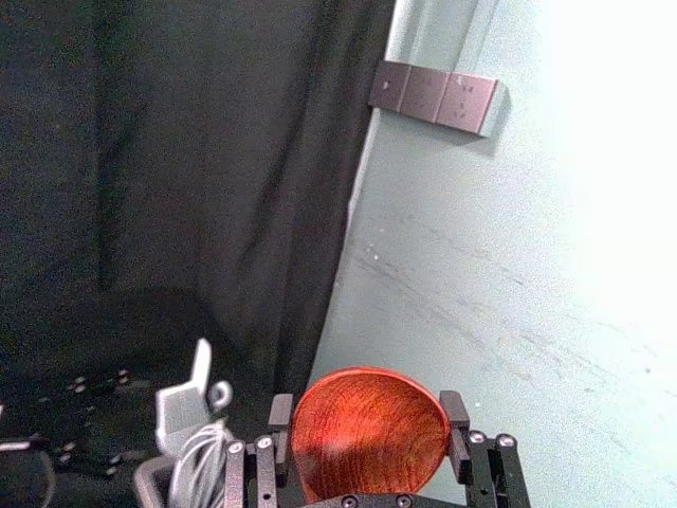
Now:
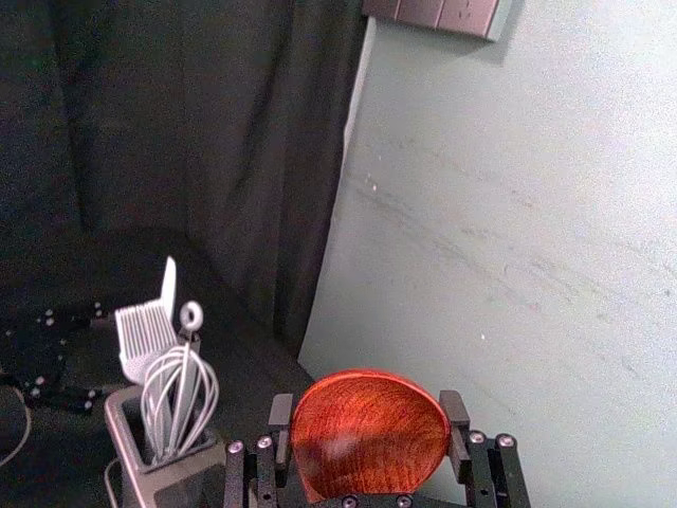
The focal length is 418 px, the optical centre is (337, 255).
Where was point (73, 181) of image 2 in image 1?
[97, 244]
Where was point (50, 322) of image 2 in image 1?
[80, 389]
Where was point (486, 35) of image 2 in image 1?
[478, 132]
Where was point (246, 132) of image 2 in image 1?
[259, 202]
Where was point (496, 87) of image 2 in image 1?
[488, 175]
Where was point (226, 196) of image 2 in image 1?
[237, 259]
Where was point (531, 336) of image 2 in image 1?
[524, 406]
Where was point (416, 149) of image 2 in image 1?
[415, 224]
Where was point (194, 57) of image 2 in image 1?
[216, 137]
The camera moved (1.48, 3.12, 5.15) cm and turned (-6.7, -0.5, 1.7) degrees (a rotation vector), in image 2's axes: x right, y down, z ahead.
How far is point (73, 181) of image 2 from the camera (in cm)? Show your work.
In image 1: (97, 244)
Lens distortion: small
Corrected for the turn = (97, 244) rotated by (6.7, 0.5, -1.7) degrees = (99, 202)
Parallax in x = 99 - 73 = 26 px
Pixels from centre = 99 - 337 = -238 px
Depth = (focal length · move right - pixels from centre · move ahead) / parallax = (418 · 1.48 - (-238) · 5.15) / 26 = (618.64 - (-1225.7)) / 26 = 1844.34 / 26 = 70.9 cm
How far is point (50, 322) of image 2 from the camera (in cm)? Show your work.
In image 1: (80, 389)
Lens distortion: small
Corrected for the turn = (80, 389) rotated by (6.7, 0.5, -1.7) degrees = (96, 343)
Parallax in x = 96 - 50 = 46 px
Pixels from centre = 96 - 337 = -241 px
Depth = (focal length · move right - pixels from centre · move ahead) / parallax = (418 · 1.48 - (-241) · 5.15) / 46 = (618.64 - (-1241.15)) / 46 = 1859.79 / 46 = 40.4 cm
